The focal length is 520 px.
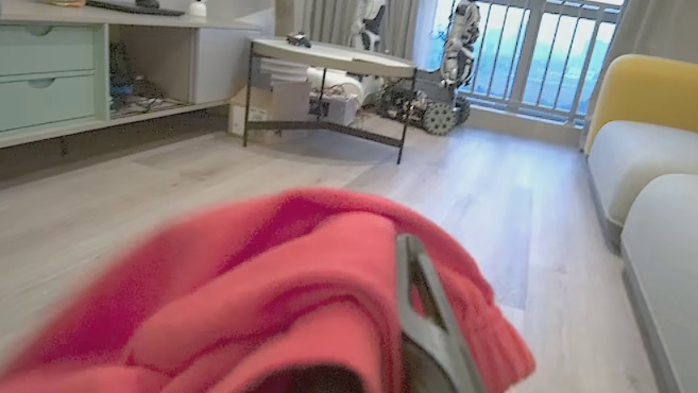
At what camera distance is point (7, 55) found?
1455 millimetres

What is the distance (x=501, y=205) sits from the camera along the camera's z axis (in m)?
2.107

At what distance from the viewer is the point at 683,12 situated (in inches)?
117.75

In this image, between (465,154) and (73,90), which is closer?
(73,90)

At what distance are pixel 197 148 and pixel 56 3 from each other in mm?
726

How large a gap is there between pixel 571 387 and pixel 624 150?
47.34 inches

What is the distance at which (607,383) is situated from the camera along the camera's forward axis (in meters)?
1.084

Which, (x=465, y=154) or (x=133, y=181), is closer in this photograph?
(x=133, y=181)

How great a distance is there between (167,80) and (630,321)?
191.6cm

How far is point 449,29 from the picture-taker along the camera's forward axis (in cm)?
322.0

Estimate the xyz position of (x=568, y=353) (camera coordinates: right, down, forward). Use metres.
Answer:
(0.494, 0.352, 1.176)

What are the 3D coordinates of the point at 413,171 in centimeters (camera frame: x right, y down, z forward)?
(29.8, -11.1, 239.7)

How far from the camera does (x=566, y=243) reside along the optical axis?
1.805m

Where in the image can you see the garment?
[213,337]

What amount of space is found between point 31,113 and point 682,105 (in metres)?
2.706

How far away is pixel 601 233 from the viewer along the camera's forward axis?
1954 mm

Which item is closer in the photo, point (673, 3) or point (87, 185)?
point (87, 185)

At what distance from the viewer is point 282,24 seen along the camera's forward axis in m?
3.011
